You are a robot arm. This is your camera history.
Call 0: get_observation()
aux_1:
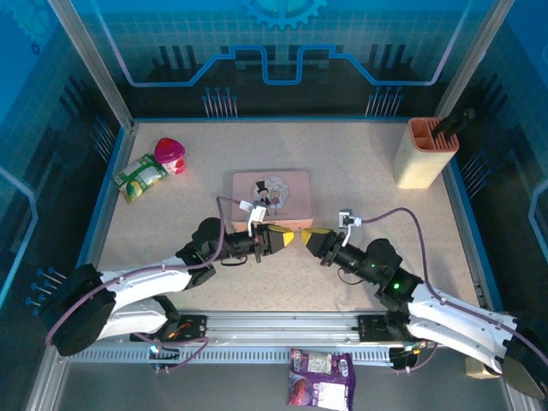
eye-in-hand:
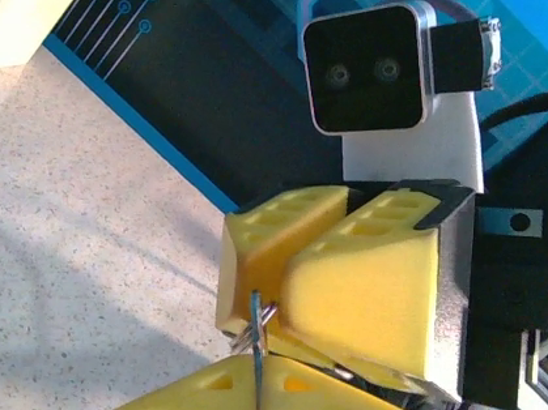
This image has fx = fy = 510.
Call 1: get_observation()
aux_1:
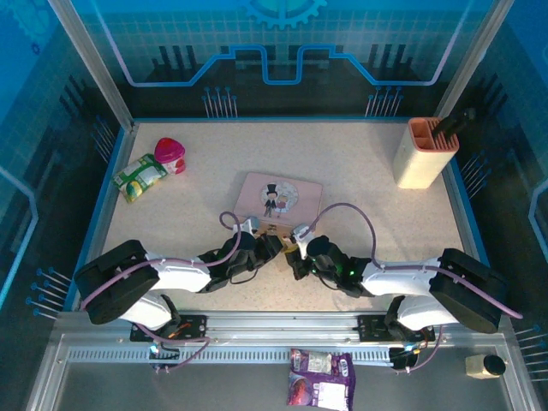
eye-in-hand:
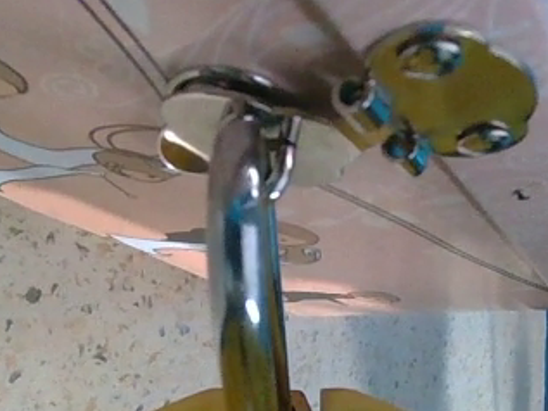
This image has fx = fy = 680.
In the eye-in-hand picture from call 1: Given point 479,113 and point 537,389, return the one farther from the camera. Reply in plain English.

Probably point 537,389.

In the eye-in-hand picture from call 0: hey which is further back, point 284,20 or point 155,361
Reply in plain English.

Point 284,20 is deeper.

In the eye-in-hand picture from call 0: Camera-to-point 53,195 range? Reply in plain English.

It's about 17.3 inches away.

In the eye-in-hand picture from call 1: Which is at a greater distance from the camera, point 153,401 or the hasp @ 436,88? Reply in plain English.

Point 153,401 is farther.

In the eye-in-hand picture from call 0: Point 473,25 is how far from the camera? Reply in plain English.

I'd estimate 6.5 inches.

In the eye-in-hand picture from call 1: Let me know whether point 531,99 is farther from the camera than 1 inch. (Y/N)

Y

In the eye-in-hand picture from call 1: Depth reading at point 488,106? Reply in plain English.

Maybe 2.4 inches.

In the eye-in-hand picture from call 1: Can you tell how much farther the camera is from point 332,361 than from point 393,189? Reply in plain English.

Around 6.3 inches deeper.

